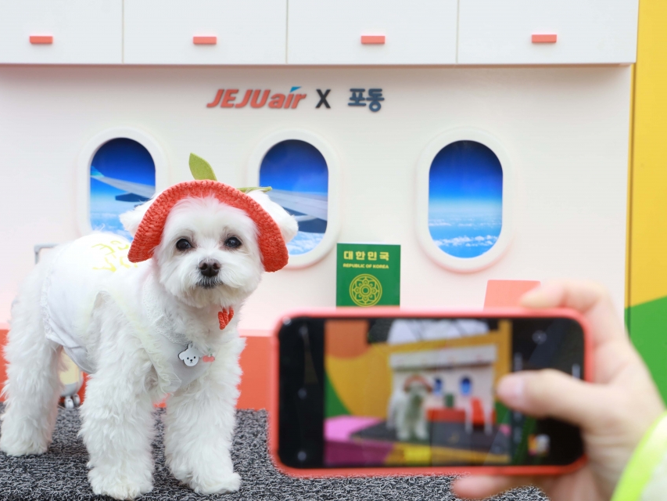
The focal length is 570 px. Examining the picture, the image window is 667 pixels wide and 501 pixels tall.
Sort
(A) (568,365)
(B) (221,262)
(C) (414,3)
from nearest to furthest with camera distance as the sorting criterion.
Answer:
(A) (568,365) → (B) (221,262) → (C) (414,3)

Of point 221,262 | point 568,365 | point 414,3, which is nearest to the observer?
point 568,365

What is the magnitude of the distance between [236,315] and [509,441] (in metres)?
1.16

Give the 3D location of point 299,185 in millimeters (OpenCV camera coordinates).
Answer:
(-168, -322, 2867)

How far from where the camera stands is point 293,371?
2.36 ft

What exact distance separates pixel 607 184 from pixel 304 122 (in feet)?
4.96

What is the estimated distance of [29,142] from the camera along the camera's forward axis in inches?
115

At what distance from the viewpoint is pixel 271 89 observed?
284 centimetres

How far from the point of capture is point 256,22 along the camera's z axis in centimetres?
270

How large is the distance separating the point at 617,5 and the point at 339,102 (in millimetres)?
1334

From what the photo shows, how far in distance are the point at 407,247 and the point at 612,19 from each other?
4.56 ft

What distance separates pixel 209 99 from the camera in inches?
113

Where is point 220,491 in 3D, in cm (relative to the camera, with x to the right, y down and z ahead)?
(-34, 73, 173)

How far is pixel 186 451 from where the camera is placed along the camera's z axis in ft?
5.81

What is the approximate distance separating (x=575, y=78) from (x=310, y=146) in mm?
1321

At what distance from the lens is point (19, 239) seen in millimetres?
2932

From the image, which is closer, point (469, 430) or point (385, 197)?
point (469, 430)

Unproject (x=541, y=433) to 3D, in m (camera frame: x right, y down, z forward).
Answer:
(0.26, 0.23, 0.73)

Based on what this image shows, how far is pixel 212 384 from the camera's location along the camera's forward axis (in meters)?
1.77

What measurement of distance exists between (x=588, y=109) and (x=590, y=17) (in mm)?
414

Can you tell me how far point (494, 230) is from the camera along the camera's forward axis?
2.83 meters

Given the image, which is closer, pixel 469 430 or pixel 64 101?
pixel 469 430

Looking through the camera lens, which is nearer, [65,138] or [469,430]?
[469,430]
